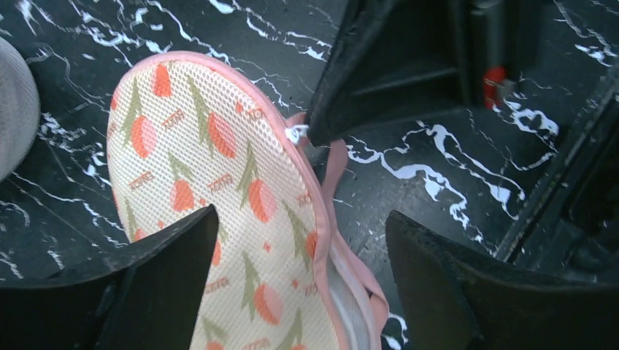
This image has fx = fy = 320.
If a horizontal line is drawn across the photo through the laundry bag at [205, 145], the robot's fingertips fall below it.
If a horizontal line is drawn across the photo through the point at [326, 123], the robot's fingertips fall below it.
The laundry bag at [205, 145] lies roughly 91 millimeters from the fingertips.
